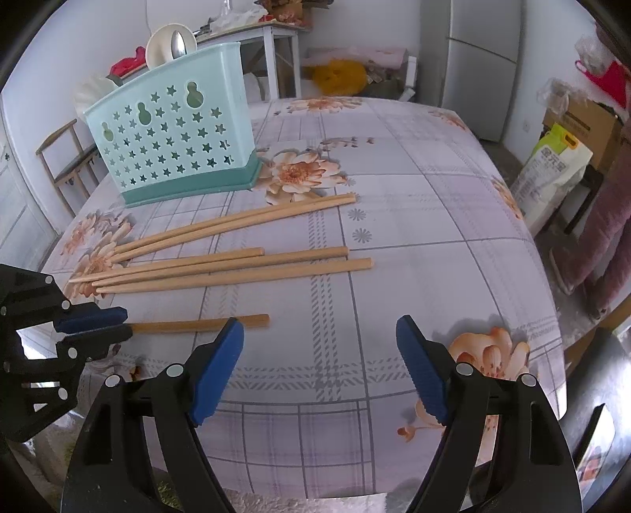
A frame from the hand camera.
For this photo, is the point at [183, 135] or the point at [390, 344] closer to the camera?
The point at [390, 344].
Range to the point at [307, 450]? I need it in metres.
~0.089 m.
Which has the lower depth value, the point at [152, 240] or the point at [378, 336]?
The point at [378, 336].
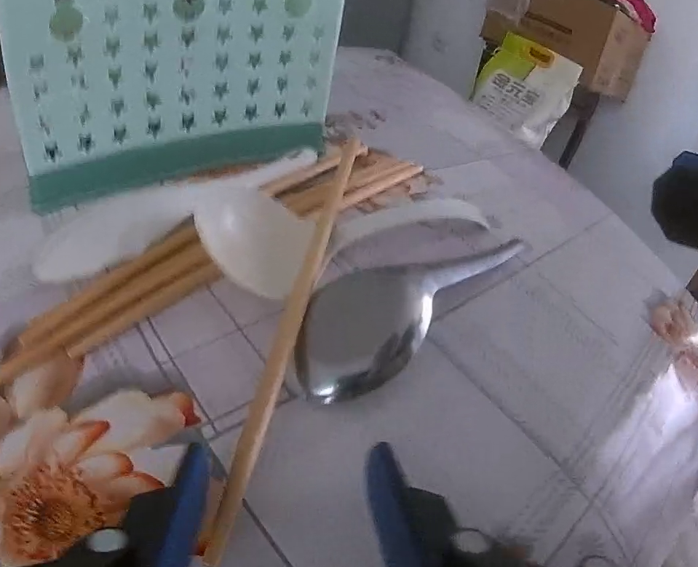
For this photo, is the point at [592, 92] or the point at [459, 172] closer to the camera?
The point at [459, 172].
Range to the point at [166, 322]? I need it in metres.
~0.158 m.
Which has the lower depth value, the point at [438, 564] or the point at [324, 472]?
The point at [438, 564].
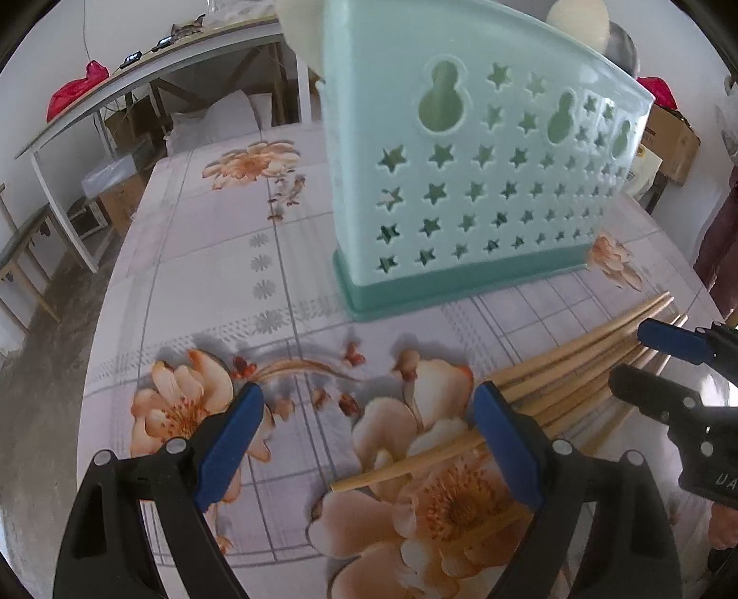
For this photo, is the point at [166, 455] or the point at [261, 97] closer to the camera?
The point at [166, 455].
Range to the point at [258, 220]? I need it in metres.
~0.204 m.
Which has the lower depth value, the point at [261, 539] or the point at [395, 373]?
The point at [261, 539].
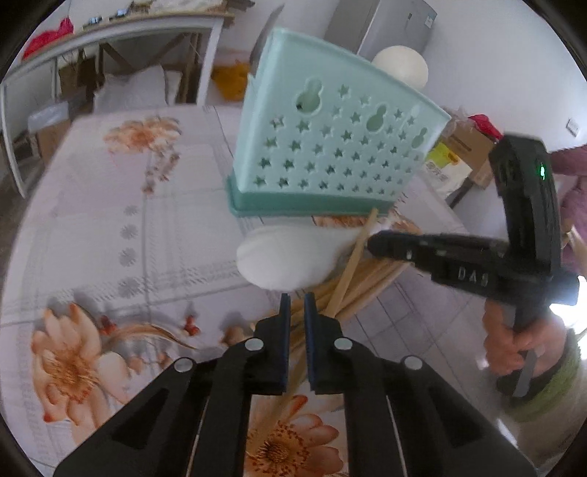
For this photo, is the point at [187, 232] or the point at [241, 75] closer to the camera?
The point at [187, 232].
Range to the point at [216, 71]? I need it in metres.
~1.138 m.
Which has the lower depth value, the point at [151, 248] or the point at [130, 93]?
The point at [151, 248].
